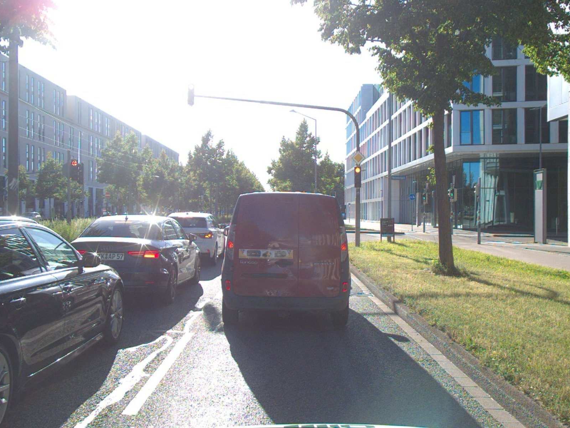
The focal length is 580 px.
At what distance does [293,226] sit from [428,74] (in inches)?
286

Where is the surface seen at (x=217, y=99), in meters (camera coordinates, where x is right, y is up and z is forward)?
(-2.76, 4.44, 23.51)

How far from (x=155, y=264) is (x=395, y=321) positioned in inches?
148

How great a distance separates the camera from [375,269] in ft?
46.5

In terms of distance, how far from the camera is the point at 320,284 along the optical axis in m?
7.44

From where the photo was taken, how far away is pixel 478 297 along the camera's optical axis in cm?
947

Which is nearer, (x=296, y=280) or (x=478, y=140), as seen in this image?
(x=296, y=280)

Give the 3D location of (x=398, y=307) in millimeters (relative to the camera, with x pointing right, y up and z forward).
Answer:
(1844, -1444, 9329)

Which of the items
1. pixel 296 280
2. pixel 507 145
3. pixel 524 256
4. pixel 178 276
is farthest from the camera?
pixel 507 145

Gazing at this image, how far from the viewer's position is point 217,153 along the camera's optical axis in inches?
2680

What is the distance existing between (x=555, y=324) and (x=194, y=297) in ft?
19.3

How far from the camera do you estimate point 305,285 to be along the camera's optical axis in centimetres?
743

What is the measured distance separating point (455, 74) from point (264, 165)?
56.1 m

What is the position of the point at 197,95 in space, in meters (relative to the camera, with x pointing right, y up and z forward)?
(-3.56, 4.59, 23.52)

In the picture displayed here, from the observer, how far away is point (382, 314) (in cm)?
901

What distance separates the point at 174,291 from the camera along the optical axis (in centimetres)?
969

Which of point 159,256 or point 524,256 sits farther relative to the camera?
point 524,256

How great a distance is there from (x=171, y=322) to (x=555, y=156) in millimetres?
51522

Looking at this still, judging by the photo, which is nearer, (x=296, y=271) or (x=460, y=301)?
(x=296, y=271)

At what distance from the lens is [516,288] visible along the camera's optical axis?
10.9 meters

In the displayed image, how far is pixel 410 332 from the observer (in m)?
7.61

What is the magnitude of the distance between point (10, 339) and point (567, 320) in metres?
6.87

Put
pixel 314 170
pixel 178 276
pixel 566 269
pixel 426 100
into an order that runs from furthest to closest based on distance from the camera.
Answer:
pixel 314 170
pixel 566 269
pixel 426 100
pixel 178 276
